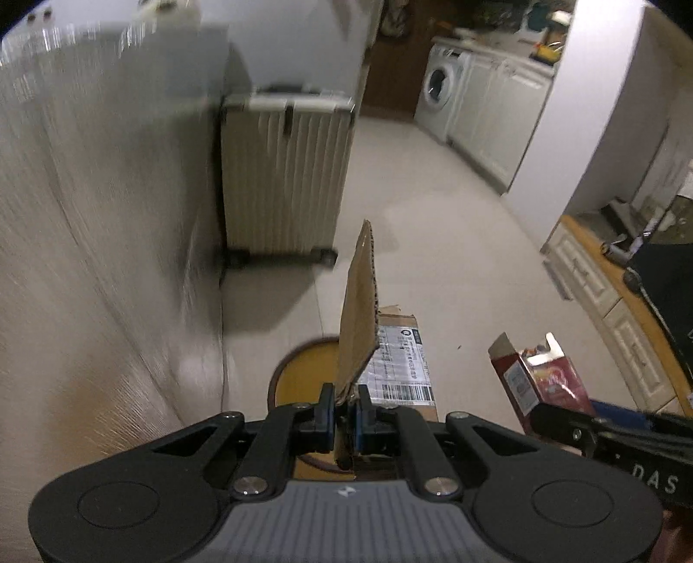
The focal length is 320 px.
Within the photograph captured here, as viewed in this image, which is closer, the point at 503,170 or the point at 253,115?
the point at 253,115

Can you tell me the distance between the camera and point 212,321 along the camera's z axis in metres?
0.670

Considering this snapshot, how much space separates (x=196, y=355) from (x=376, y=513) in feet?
1.682

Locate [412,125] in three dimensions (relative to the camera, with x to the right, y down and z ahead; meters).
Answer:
(0.589, -1.684, 2.453)

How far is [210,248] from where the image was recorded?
690 millimetres

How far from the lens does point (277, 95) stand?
677mm

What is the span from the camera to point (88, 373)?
16.5cm

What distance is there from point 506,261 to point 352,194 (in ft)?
2.472

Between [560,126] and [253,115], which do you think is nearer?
[253,115]

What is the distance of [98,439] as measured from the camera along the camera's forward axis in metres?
0.166

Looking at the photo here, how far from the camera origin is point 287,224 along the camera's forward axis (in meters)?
0.911

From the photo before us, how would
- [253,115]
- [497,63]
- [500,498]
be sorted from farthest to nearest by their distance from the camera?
[497,63]
[253,115]
[500,498]

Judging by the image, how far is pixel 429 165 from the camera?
72.81 inches

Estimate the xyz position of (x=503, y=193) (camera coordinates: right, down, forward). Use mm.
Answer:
(929, -724, 1641)

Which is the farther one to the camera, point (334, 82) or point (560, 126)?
point (560, 126)

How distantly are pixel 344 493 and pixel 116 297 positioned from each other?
251 mm

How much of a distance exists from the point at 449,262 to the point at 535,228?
674 millimetres

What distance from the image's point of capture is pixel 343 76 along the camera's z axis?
0.766 metres

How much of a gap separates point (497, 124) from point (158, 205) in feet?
6.570

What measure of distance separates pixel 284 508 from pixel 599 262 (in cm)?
150.4

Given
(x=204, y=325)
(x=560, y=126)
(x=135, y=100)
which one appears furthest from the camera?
(x=560, y=126)

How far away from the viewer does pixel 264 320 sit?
0.885m

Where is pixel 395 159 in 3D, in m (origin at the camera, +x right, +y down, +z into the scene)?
(0.304, -0.964, 1.804)
